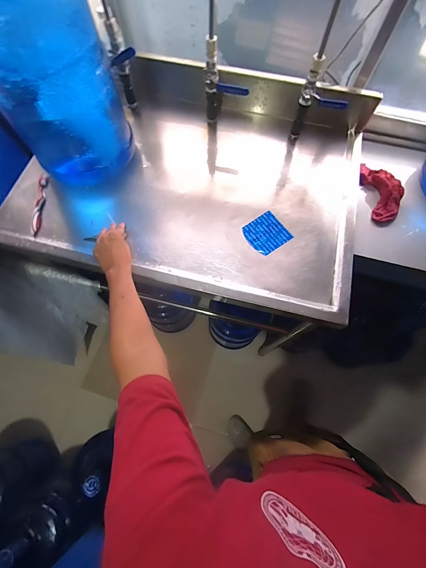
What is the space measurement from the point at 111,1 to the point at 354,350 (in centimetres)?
152.4

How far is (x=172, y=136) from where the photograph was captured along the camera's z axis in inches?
37.68

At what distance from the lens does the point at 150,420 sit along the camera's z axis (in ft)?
0.871

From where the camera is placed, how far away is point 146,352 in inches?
14.66

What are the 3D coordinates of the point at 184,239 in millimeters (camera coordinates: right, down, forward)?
(-70, -111, 655)

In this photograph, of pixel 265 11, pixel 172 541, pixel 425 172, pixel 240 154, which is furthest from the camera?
pixel 265 11

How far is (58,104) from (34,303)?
26.06 inches

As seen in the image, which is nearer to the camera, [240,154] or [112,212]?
[112,212]

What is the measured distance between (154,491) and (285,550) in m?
0.113

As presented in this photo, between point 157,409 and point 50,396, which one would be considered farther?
point 50,396

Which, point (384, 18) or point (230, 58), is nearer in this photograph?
point (384, 18)

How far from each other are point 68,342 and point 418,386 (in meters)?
1.686

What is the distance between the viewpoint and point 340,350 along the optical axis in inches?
49.80

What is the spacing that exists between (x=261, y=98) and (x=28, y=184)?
70.7cm

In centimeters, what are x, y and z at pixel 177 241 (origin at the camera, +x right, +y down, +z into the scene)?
(-8.9, -10.5, 65.0)

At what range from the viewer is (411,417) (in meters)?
1.278

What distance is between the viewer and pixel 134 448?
0.792 feet

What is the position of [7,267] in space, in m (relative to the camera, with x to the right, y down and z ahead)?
(-0.660, -0.054, 0.844)

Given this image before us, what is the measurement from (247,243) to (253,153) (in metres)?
0.458

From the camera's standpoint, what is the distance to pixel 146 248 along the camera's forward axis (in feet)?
2.092

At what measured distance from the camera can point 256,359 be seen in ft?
4.367

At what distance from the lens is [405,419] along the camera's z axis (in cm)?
127.7

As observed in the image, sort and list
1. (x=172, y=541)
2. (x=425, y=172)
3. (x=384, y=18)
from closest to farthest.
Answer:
(x=172, y=541)
(x=384, y=18)
(x=425, y=172)
